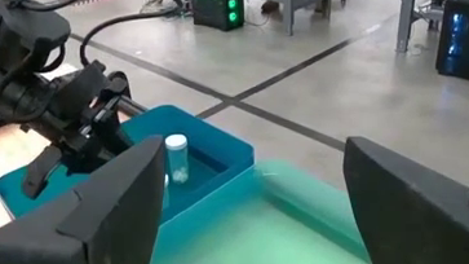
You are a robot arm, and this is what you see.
Prompt: Is the white cap seen at (176, 141) still farther away than 17 centimetres along the line the tool tip is pointing? True or false?
Response: true

Prompt: How far to the side of the end effector does the white cap seen at (176, 141) lie?
Response: left 5.8 centimetres

Prompt: What is the Euclidean distance from the gripper fingertips to the teal bin seen at (221, 155)?
Response: about 44.1 centimetres

